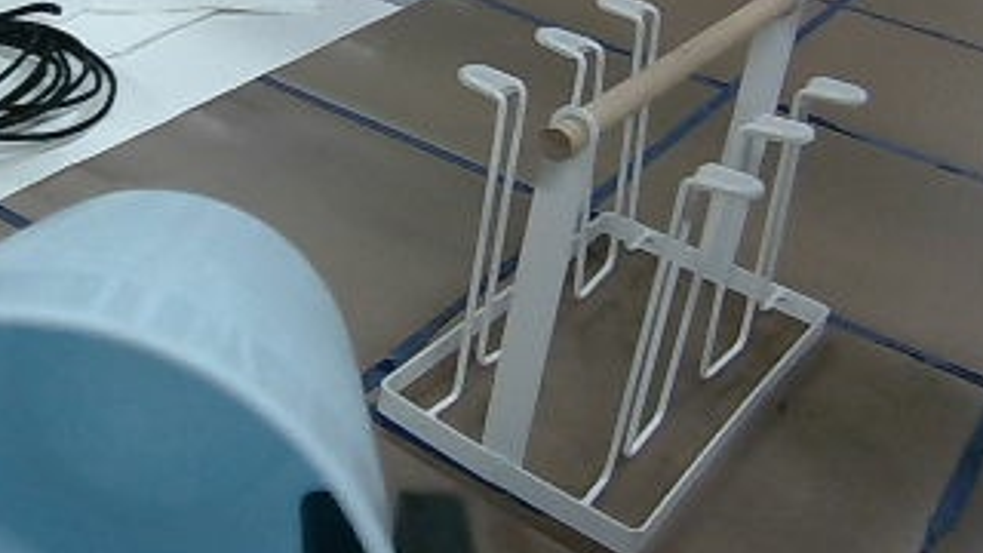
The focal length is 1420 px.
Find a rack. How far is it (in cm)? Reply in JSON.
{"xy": [548, 333], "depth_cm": 57.9}
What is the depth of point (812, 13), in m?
1.16
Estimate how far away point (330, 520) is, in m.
0.15
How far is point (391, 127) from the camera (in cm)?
90.5
